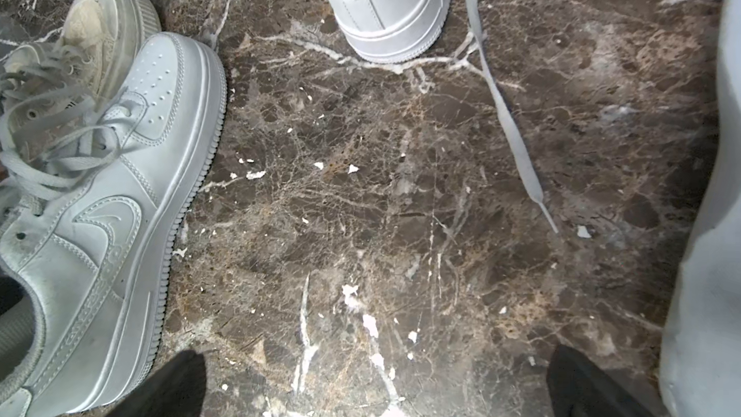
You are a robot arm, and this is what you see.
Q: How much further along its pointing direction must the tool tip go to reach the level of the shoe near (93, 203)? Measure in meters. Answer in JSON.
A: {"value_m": 0.133}
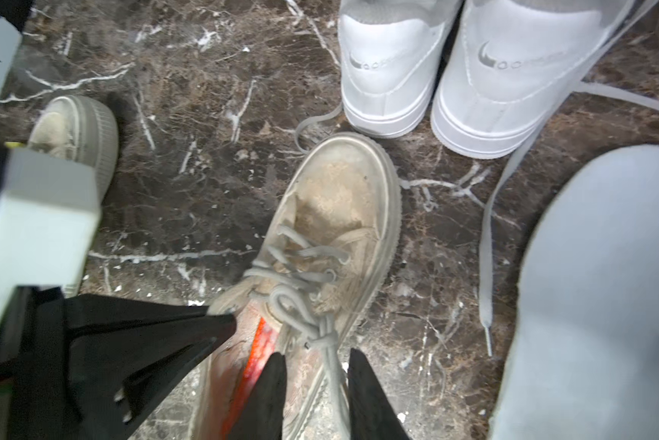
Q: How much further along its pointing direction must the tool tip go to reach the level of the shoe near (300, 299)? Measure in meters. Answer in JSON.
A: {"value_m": 0.049}
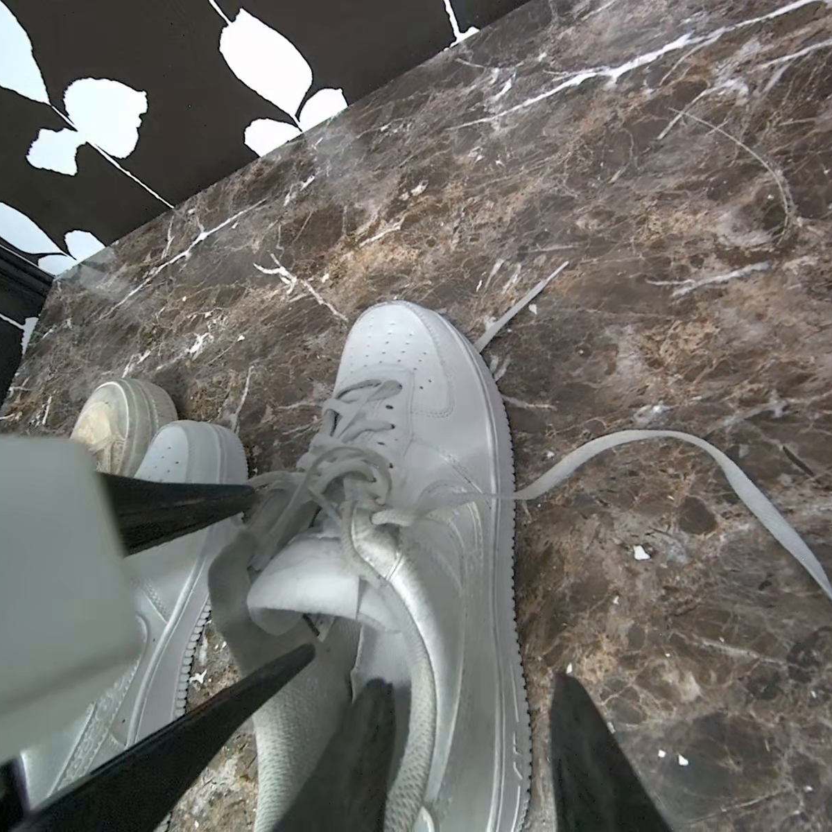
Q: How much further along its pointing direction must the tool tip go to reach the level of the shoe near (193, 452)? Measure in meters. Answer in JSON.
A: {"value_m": 0.226}
